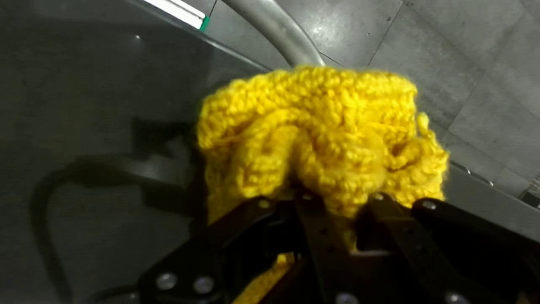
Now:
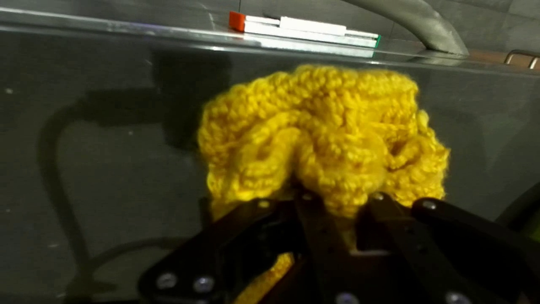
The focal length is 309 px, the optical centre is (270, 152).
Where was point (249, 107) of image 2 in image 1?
moved
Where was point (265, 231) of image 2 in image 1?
on the gripper
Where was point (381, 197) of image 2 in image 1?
on the gripper
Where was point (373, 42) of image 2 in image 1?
[196, 19]
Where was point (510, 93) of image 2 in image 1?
hidden
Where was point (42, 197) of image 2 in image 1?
out of view
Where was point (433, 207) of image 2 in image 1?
on the gripper
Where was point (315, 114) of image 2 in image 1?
moved
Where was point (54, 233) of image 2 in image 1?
out of view
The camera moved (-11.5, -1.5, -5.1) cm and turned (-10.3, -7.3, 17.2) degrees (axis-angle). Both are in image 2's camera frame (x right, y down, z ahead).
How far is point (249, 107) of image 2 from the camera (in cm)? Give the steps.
Match in image 1: it moved, so can't triangulate
Estimated depth ≈ 13.4 cm
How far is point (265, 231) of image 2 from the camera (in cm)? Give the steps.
Match in image 1: it moves with the camera, so can't triangulate
Estimated depth ≈ 11.4 cm
